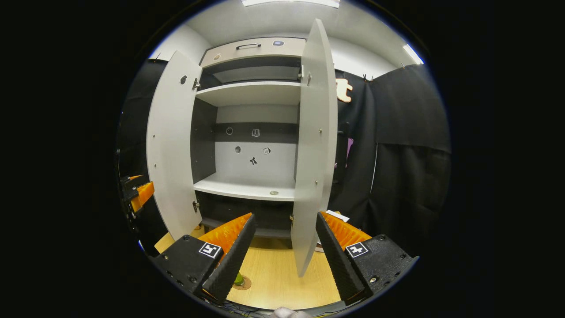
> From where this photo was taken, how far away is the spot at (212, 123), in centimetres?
62.4 cm
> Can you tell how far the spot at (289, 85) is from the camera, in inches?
14.4 in
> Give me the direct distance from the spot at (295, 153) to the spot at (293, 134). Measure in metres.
0.116 m
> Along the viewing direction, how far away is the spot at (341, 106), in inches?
36.8 in
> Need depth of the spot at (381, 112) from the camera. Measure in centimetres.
78.9 cm
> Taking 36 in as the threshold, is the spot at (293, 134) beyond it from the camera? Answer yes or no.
no
